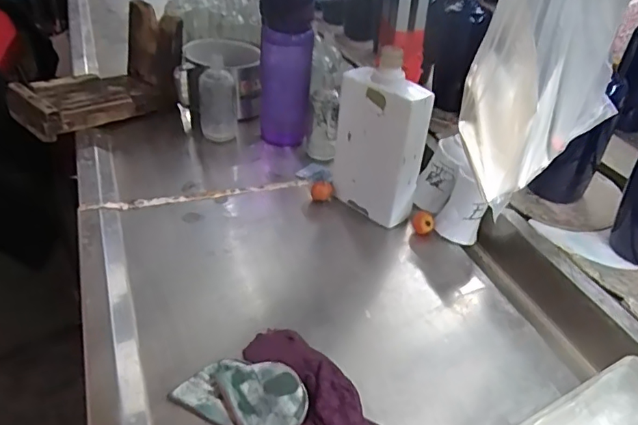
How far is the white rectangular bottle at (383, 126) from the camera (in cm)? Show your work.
Edges: (397, 48), (364, 214)
Physical size: about 20.7 cm
Size in the image = sqrt((397 - 364)^2 + (214 - 48)^2) = 169 px
Focal length: about 520 px
Depth = focal length * physical size / size in the image = 520 * 20.7 / 169 = 63.7 cm
